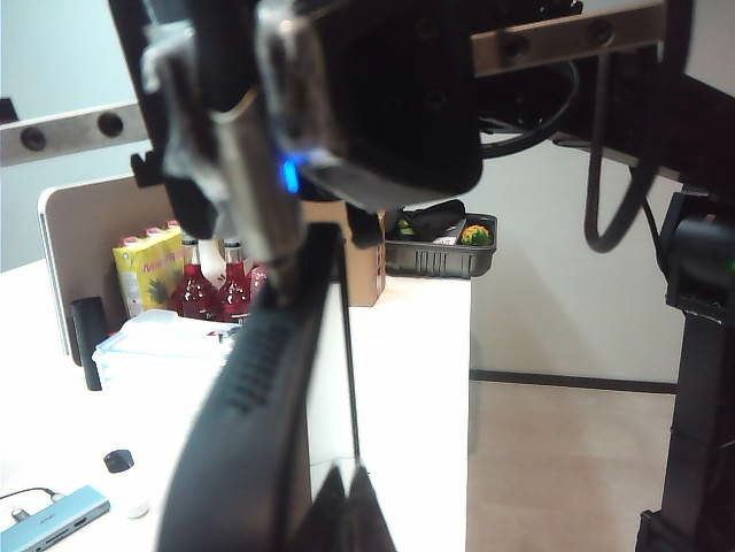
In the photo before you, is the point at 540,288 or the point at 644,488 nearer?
the point at 644,488

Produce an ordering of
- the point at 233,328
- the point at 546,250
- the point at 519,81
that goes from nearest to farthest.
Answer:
the point at 519,81
the point at 233,328
the point at 546,250

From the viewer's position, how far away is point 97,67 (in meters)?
2.024

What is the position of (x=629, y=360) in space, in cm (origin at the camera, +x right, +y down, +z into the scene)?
(112.0, 36.9, 232.5)

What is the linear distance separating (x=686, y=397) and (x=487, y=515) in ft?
4.704

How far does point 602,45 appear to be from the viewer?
0.135m

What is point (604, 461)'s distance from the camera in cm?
191.2

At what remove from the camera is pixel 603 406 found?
2.272 metres

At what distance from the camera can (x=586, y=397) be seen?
7.705 feet

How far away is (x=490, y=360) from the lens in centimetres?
246.0

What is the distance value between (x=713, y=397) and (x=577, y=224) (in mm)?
1937

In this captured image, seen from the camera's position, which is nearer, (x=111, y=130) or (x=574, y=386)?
(x=111, y=130)

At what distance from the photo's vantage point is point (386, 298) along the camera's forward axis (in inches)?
54.46

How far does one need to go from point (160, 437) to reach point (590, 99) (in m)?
0.760

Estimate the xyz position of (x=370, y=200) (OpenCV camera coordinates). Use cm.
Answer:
(-0.2, -1.7, 11.6)

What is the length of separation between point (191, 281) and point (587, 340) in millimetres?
1876

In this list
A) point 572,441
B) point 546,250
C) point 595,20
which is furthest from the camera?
point 546,250

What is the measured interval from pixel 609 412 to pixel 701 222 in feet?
6.923

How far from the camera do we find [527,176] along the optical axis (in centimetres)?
216.3

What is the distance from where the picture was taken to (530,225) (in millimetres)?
2228

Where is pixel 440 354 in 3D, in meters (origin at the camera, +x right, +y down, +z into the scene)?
(0.128, 0.157, 1.053)

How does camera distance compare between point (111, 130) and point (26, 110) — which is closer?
point (111, 130)

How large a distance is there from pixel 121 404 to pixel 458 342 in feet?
2.121
